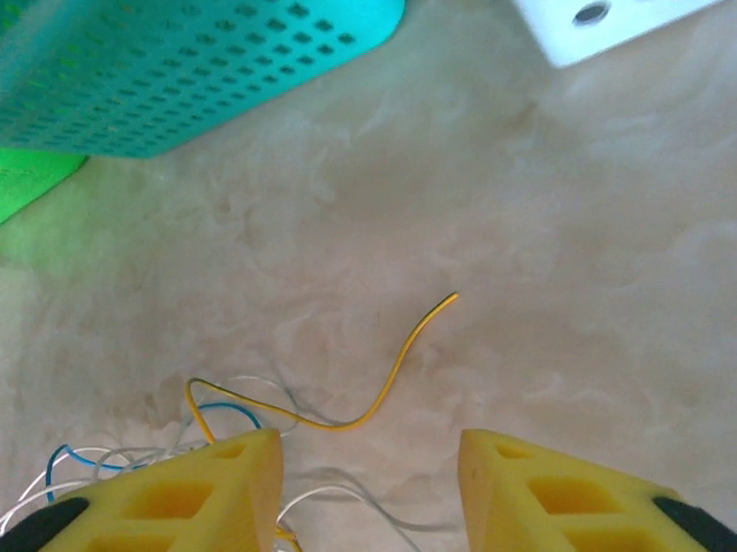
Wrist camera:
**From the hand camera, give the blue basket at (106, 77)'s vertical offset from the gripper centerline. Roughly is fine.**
In the end effector frame, the vertical misalignment between the approach axis and the blue basket at (106, 77) is 68 millimetres up.

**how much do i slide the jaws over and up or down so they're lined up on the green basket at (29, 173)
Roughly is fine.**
To face the green basket at (29, 173) head-on, the hand should translate 245 millimetres left and 2 millimetres up.

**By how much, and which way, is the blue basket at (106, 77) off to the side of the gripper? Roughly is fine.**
In the left-right direction, the blue basket at (106, 77) is displaced from the claw by 99 millimetres left.

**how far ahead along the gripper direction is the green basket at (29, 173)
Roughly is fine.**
Along where the gripper points, the separation between its tips and the green basket at (29, 173) is 258 millimetres.

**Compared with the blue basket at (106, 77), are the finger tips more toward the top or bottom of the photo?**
The finger tips are closer to the bottom edge than the blue basket at (106, 77).

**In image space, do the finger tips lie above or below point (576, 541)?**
In the image, the finger tips are above point (576, 541).

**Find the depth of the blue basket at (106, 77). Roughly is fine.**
The distance from the camera to the blue basket at (106, 77) is 170 millimetres.

